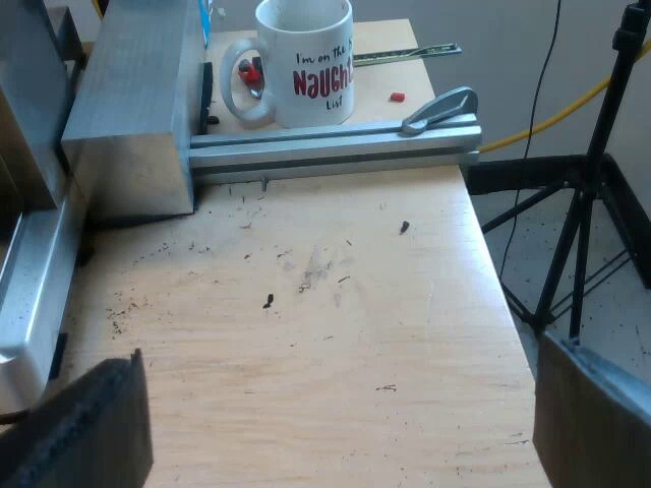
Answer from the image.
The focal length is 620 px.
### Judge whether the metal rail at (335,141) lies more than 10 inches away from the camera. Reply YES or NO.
YES

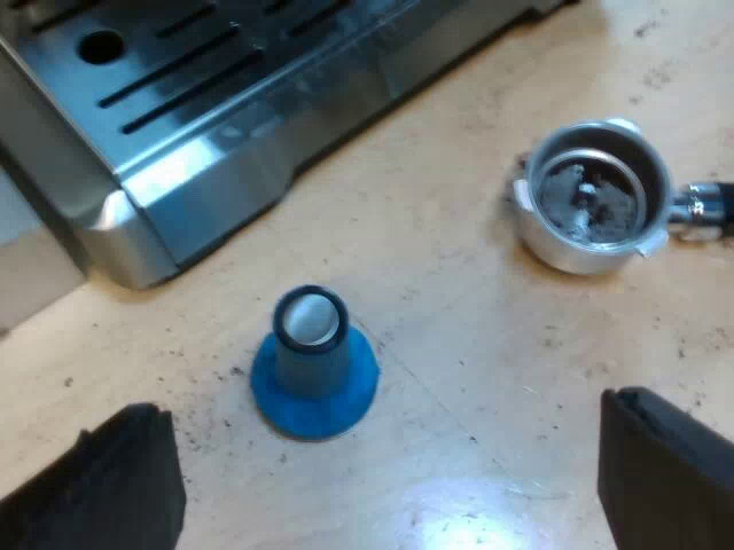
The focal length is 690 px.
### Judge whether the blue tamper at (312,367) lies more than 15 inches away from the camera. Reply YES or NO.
NO

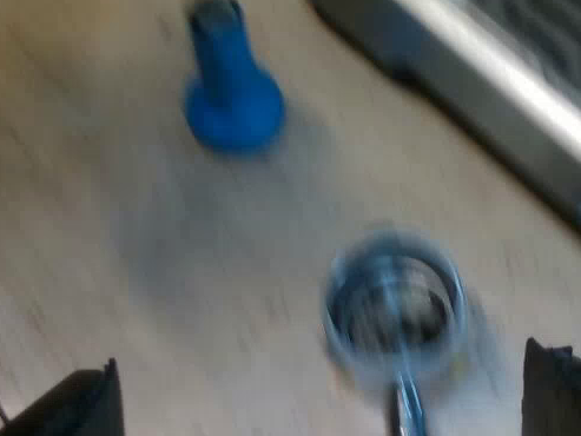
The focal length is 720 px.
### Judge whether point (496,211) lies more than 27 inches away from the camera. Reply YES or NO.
NO

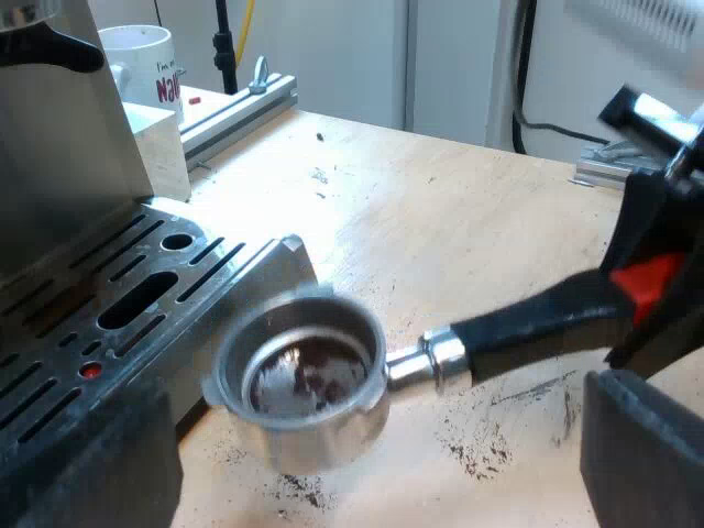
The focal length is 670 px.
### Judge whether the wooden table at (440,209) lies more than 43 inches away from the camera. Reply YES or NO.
NO

